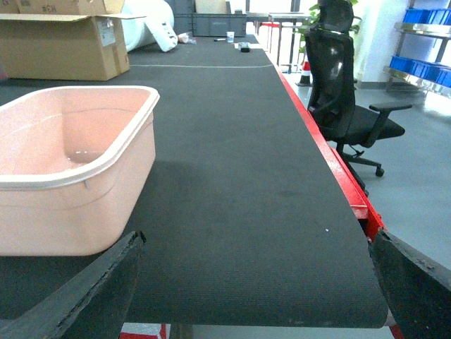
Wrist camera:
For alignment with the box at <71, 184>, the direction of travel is left.
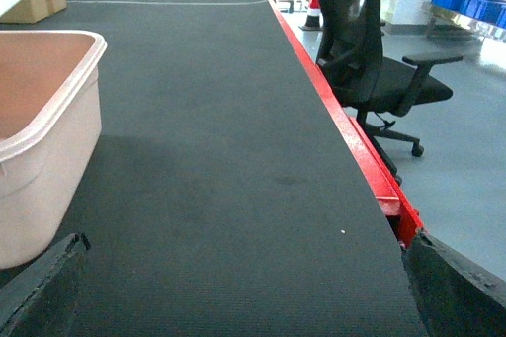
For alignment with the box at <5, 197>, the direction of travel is left.
